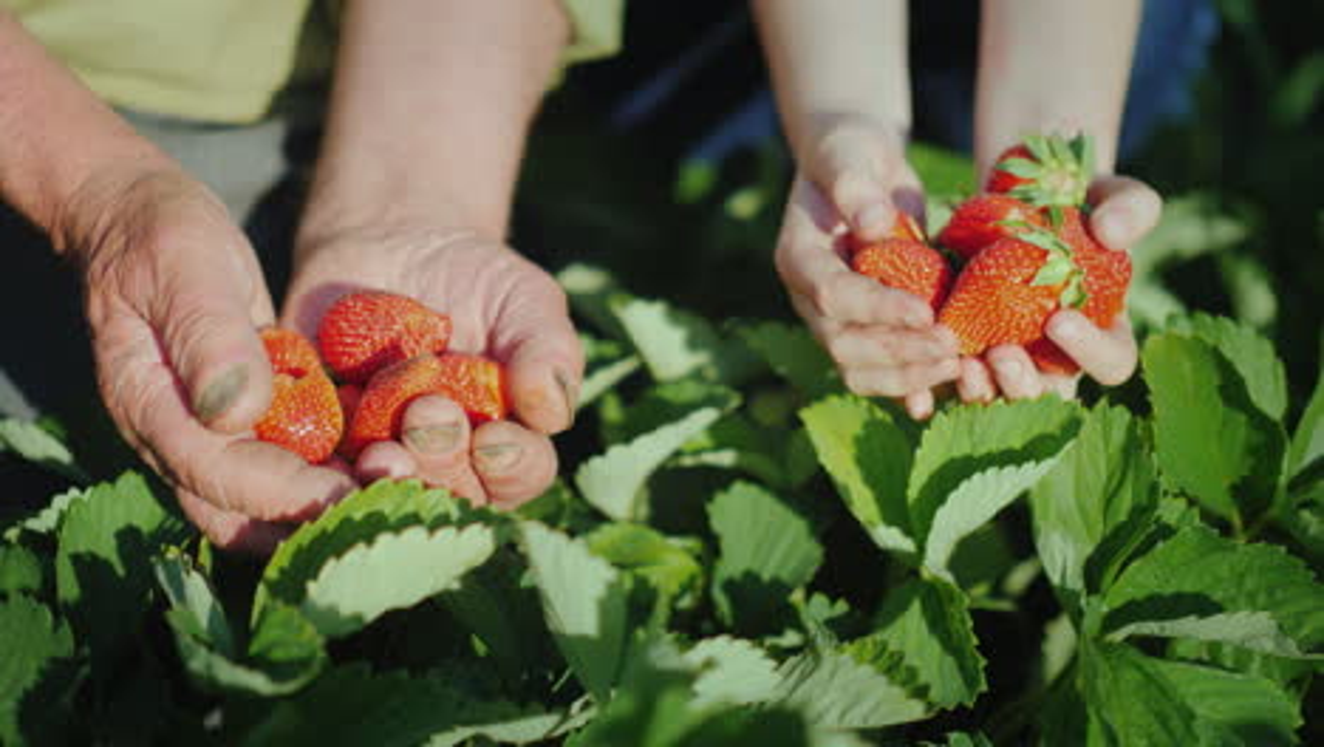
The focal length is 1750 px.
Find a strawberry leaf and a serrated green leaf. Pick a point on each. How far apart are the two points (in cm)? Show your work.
Strawberry leaf: pixel (1093, 505), depth ≈ 53.3 cm
Serrated green leaf: pixel (352, 533), depth ≈ 48.7 cm
Offset in the image plane ≈ 21.7 cm
Depth offset = 53.3 - 48.7 = 4.6 cm
Straight-line distance = √(offset in the image plane² + depth offset²) = √(21.7² + 4.6²) = 22.2 cm
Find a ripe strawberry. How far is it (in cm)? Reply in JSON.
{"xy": [420, 383], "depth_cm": 56.6}
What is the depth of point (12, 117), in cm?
63.5
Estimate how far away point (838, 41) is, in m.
0.746
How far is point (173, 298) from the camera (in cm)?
55.4
